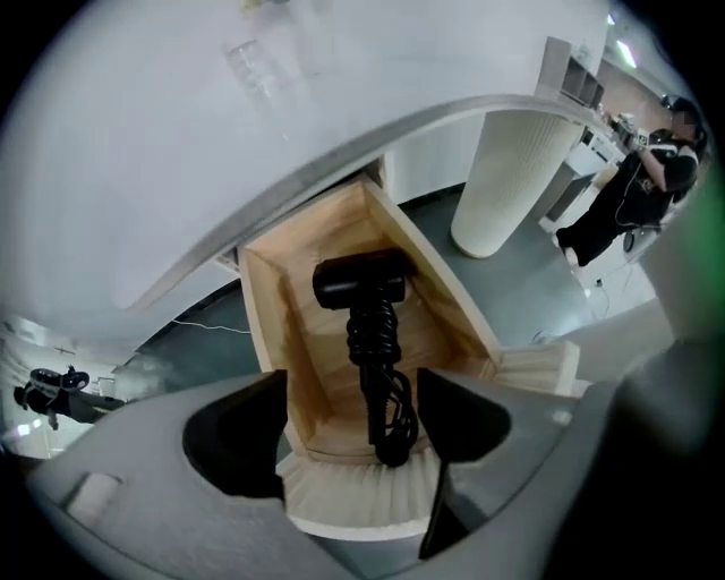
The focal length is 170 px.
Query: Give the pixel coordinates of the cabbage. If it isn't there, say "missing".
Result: missing
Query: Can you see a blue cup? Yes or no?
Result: no
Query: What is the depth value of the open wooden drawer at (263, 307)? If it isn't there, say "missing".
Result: about 21.2 centimetres
